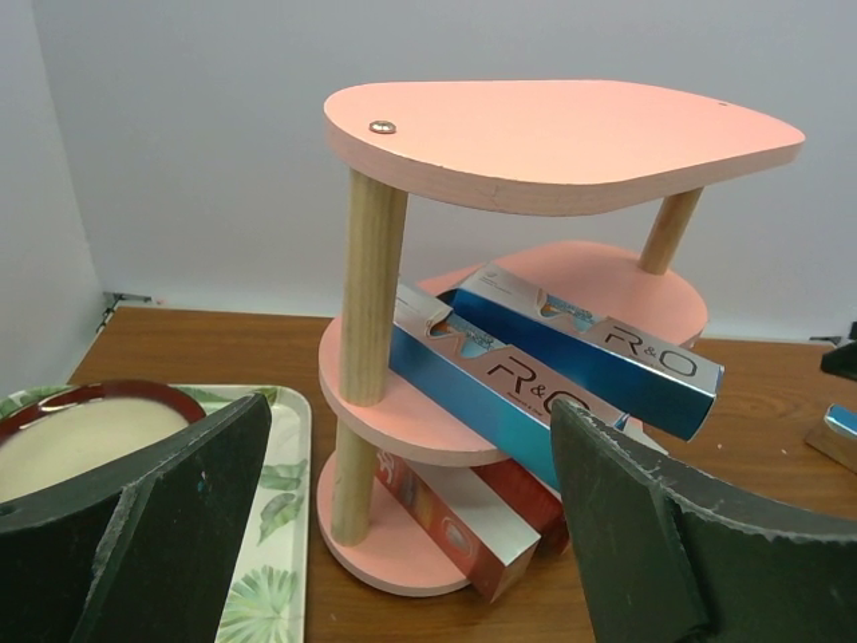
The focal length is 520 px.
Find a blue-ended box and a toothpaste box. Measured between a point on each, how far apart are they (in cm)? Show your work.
Blue-ended box: pixel (496, 387), depth ≈ 30.0 cm
Toothpaste box: pixel (650, 378), depth ≈ 33.5 cm
Difference in the image plane ≈ 10.3 cm
Depth difference = 33.5 − 30.0 = 3.5 cm
Straight-line distance = √(difference in the image plane² + depth difference²) = √(10.3² + 3.5²) = 10.9 cm
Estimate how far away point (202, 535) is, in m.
0.105
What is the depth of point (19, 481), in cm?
44.3
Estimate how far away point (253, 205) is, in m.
0.661
